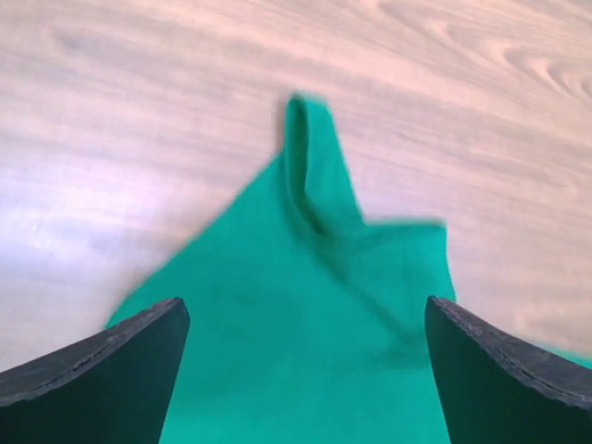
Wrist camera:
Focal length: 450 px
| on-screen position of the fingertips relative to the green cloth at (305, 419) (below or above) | above |
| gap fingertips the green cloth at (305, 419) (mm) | 130 |
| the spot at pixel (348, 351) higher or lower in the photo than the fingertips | lower |
